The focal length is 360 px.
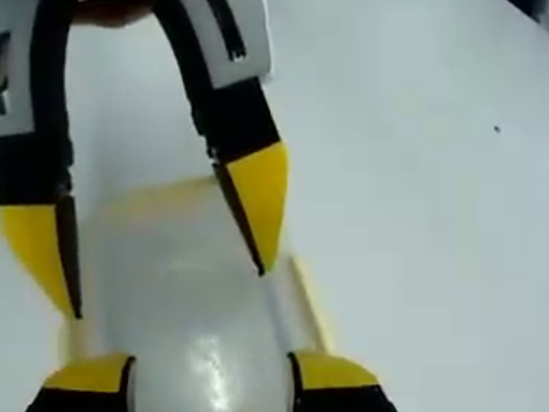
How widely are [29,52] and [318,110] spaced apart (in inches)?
11.35

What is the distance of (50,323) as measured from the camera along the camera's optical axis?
0.197 metres

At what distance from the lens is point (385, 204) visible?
28.6cm

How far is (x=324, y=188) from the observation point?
288 mm

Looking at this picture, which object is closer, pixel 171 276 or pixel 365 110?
pixel 171 276

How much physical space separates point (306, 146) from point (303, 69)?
0.398ft

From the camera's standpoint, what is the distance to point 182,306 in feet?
0.724

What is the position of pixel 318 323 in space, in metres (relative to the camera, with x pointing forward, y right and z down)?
(0.225, 0.031, 0.076)

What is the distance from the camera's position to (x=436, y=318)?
0.234 m

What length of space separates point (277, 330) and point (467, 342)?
0.468ft

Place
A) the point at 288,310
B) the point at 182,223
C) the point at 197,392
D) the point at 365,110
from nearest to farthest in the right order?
1. the point at 197,392
2. the point at 288,310
3. the point at 182,223
4. the point at 365,110

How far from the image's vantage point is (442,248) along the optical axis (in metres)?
0.268

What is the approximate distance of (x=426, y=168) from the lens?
12.42 inches

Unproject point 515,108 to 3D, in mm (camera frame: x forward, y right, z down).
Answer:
(406, 340, -123)

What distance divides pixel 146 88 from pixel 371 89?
242 millimetres

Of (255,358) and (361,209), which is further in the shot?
(361,209)

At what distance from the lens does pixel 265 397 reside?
0.195 meters
